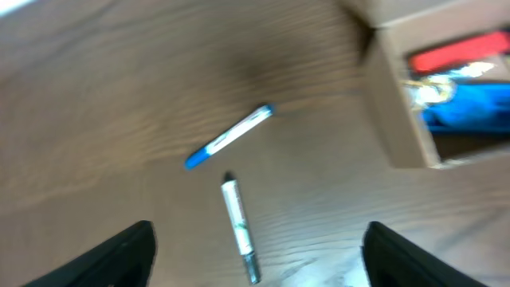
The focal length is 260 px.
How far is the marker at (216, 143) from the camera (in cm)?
35.8
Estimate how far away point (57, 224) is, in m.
0.399
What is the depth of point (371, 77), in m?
0.309
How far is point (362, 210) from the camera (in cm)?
31.8
